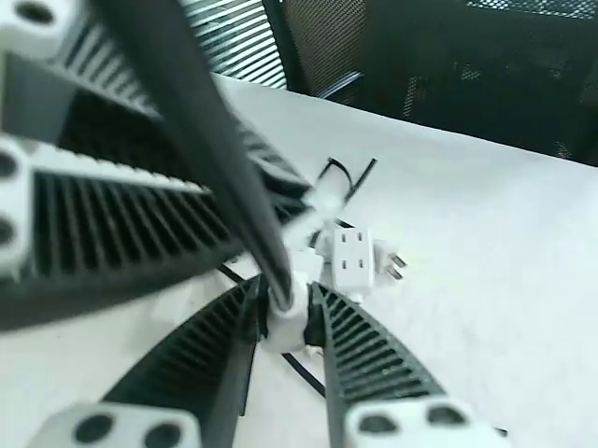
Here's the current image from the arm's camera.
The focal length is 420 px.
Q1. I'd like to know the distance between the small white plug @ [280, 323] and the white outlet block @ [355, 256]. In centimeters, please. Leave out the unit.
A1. 22.6

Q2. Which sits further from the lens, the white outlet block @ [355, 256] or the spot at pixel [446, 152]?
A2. spot at pixel [446, 152]

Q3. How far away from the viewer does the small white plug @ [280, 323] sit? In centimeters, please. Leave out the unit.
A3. 12.0

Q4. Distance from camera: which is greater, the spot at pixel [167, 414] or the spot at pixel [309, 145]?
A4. spot at pixel [309, 145]

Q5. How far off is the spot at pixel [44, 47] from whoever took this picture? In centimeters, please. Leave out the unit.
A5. 6.5

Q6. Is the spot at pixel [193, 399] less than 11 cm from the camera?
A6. Yes

